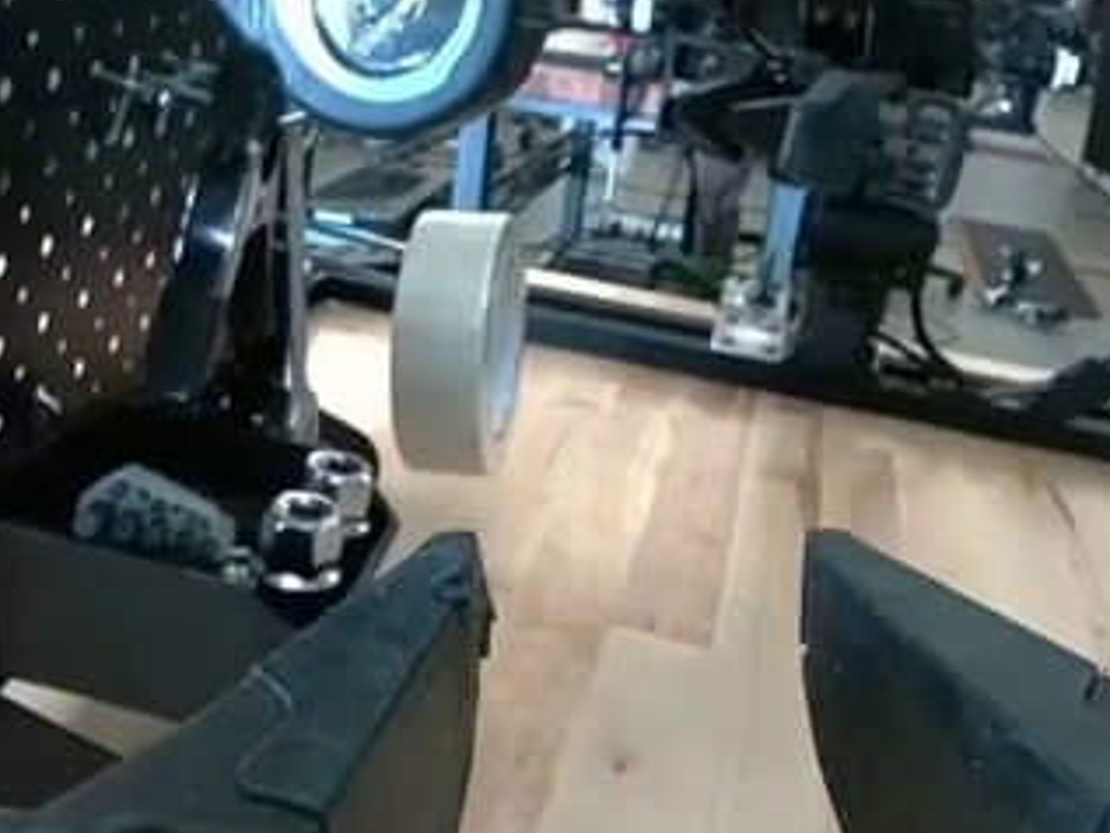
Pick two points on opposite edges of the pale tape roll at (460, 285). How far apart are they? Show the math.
True size: about 10.6 cm
Opposite edges: (448, 469), (466, 215)
Size in pixels = sqrt((466 - 448)^2 + (469 - 215)^2) = 255 px
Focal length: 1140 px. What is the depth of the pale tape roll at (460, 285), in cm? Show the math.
Distance = focal length * true size / size in pixels = 1140 * 10.6 / 255 = 47.4 cm
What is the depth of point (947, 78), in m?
0.59
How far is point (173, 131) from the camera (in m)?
0.39
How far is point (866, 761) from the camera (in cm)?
8.9
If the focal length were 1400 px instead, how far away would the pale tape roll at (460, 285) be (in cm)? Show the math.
Distance = focal length * true size / size in pixels = 1400 * 10.6 / 255 = 58.2 cm
